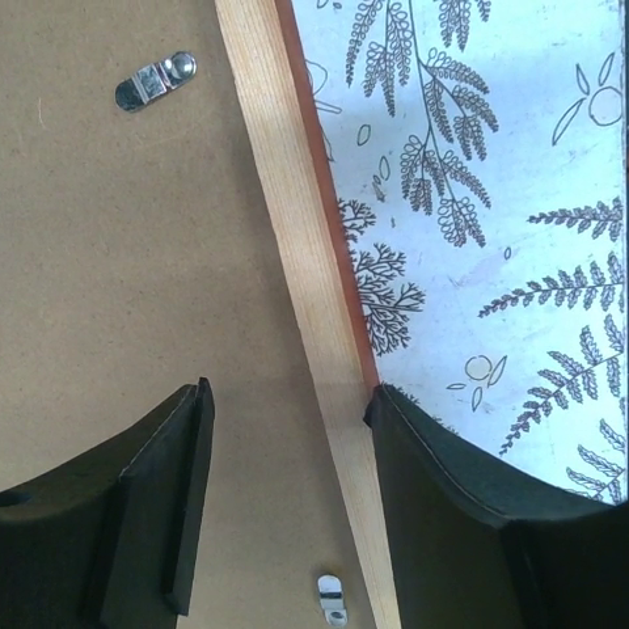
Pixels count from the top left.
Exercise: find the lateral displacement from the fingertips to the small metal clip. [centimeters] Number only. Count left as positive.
3.6
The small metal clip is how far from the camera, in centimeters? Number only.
14.5
